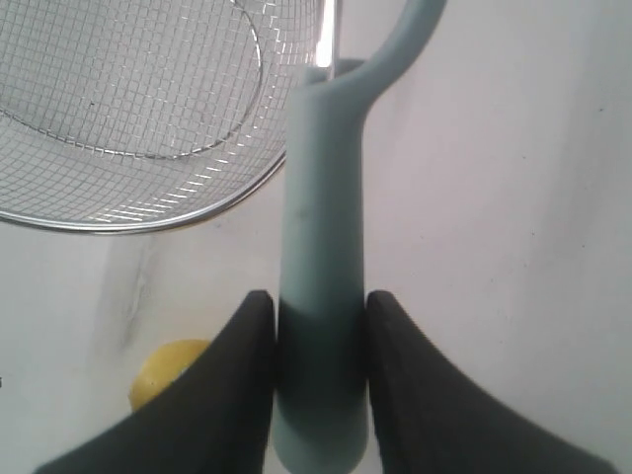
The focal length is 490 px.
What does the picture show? A dark gripper holds a grey-green handled utensil over a pale surface, with a wire mesh basket or strainer and a yellow object nearby.
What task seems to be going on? Picking up or moving a utensil
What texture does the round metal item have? Fine wire mesh
How far is it from the point at (x=325, y=197) over to pixel (x=451, y=169) (inches)? 8 in
